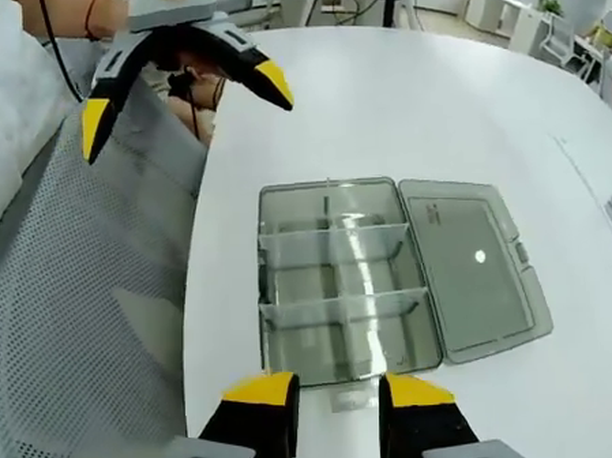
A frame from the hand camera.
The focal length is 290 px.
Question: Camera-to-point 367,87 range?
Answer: 425mm, roughly.

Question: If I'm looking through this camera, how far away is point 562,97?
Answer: I'd say 474mm.

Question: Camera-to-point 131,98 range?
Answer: That's 251mm.

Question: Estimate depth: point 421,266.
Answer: It's roughly 201mm from the lens.

